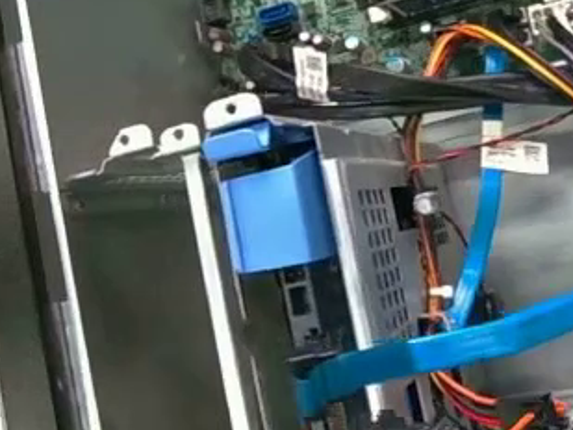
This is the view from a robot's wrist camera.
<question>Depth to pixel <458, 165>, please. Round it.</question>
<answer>33 centimeters.</answer>
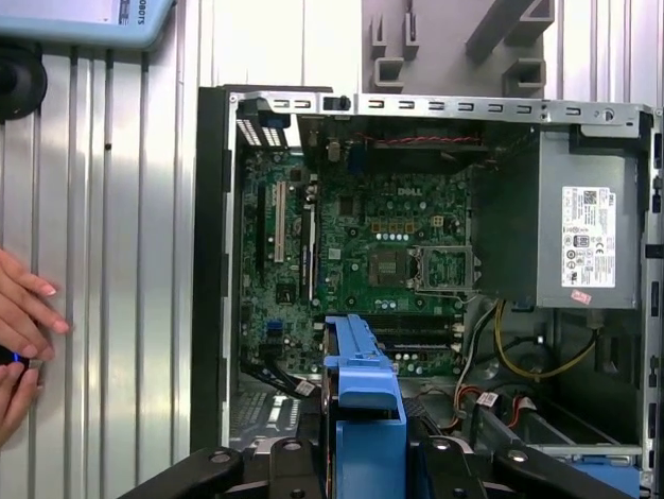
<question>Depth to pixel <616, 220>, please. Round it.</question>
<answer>32 centimeters.</answer>
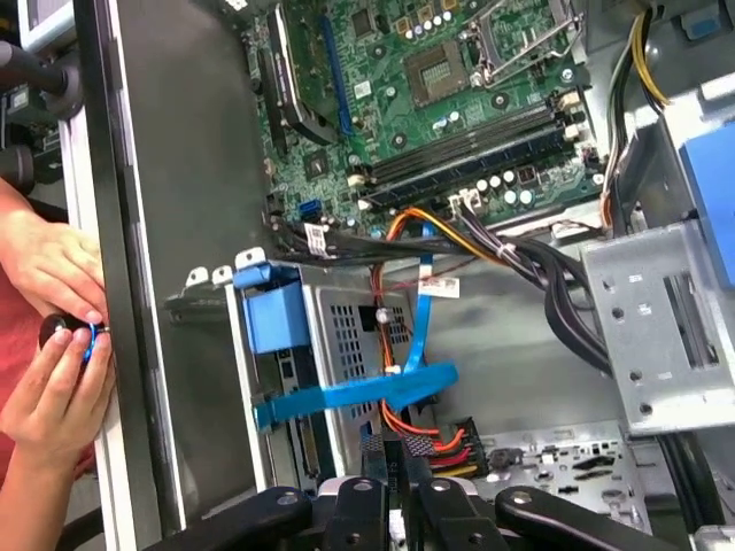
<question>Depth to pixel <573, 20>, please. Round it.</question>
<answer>27 centimeters.</answer>
